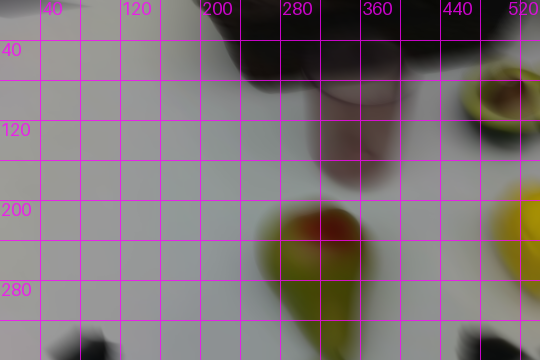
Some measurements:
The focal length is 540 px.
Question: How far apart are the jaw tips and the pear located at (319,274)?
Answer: About 8.3in straight-line.

